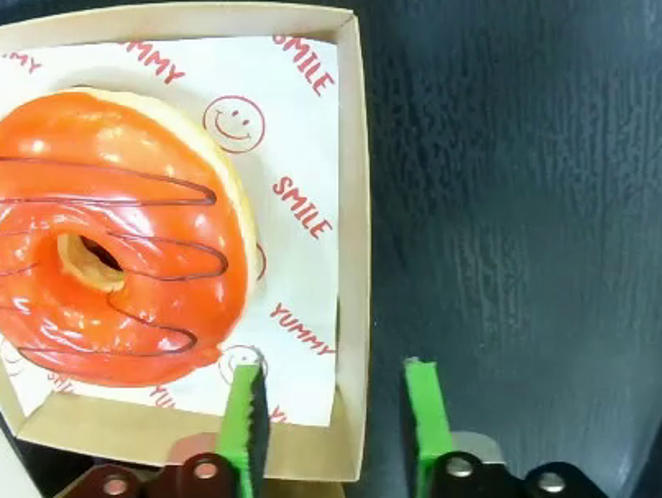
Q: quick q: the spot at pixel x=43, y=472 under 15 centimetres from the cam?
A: Nope
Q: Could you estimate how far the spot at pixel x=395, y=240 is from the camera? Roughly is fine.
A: Approximately 18 centimetres.
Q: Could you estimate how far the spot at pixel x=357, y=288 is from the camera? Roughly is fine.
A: The depth is 16 centimetres.
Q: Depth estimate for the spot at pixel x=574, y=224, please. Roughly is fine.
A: Around 17 centimetres.
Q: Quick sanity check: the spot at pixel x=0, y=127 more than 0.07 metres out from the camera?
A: Yep
